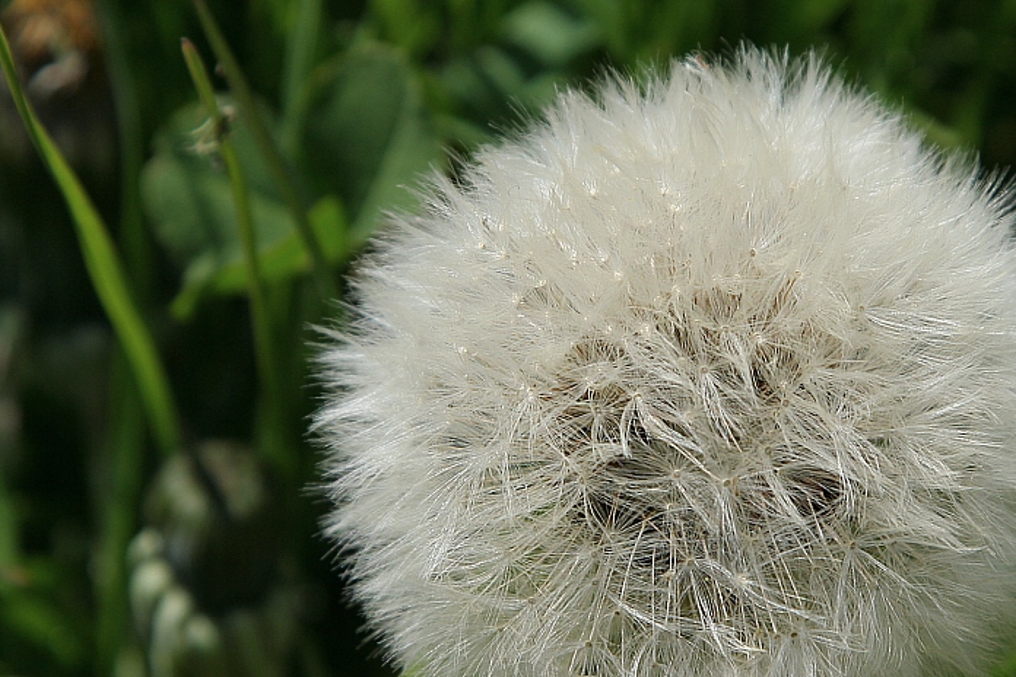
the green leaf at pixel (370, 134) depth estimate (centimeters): 12
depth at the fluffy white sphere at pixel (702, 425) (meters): 0.09
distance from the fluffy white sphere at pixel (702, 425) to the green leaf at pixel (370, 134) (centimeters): 4
